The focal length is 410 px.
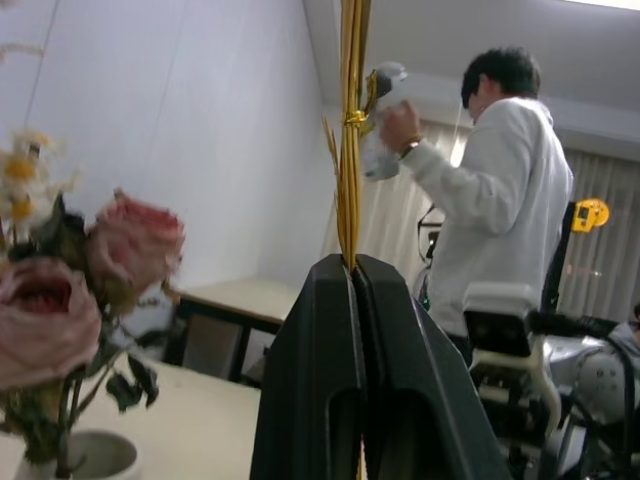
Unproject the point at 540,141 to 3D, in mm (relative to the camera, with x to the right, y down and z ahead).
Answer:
(529, -237, 964)

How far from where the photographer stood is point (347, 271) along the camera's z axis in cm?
8.5

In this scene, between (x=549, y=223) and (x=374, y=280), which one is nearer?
(x=374, y=280)

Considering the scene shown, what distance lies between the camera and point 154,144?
1.038 meters

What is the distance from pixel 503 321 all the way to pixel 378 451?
217 mm

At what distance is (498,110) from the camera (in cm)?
99.5

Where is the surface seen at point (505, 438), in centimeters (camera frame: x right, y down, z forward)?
(11.5, 12.3, 24.7)

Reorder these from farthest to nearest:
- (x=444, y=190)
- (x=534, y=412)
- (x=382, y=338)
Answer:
(x=444, y=190) → (x=534, y=412) → (x=382, y=338)

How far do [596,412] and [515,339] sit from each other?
10.2 cm

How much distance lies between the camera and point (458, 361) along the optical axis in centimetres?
6.6

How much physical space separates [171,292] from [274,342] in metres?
0.148

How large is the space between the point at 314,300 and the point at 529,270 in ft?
3.365

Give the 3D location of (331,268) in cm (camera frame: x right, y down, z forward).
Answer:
(0.2, 0.6, 8.1)

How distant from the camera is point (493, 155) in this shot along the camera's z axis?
978mm

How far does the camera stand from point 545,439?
0.810 ft

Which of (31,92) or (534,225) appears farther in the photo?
(534,225)

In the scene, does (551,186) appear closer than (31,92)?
No

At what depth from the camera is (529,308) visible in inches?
9.83

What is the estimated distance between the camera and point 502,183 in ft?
3.154

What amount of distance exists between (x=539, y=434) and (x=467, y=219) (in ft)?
2.539

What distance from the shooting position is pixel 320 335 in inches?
2.46

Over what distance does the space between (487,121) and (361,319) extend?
1.063 m

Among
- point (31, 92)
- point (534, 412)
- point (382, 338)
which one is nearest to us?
point (382, 338)
